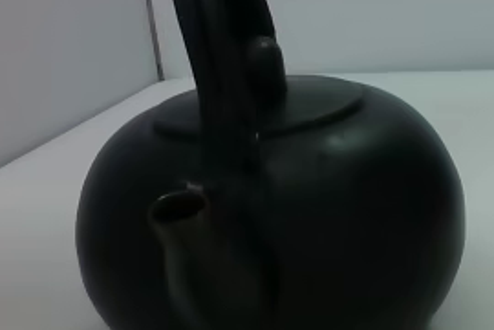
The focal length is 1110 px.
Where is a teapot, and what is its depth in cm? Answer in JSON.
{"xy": [273, 220], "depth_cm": 32.6}
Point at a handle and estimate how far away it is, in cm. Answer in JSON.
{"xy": [224, 15], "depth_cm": 32.6}
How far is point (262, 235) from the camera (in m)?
0.32
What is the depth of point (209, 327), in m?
0.32
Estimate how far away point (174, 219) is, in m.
0.28
